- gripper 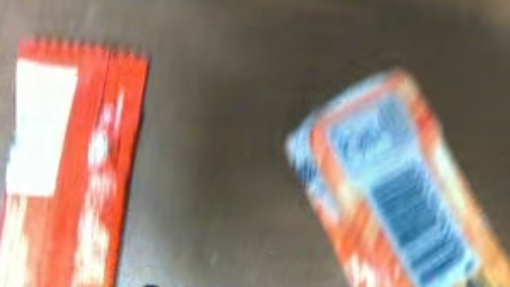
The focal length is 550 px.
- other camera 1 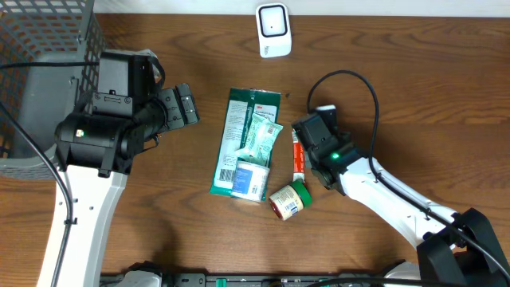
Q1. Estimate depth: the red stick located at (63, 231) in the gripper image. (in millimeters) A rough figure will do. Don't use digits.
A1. one hundred sixty-two millimetres

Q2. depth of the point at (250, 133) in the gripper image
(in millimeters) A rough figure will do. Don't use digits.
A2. one hundred seventy-two millimetres

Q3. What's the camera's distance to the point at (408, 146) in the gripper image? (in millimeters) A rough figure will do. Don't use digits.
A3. one hundred twenty-two millimetres

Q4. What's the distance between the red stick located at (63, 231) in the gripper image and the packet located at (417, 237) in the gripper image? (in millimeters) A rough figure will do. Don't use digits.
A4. ninety-seven millimetres

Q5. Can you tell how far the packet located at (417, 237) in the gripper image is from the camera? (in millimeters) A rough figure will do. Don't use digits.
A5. one hundred twenty millimetres

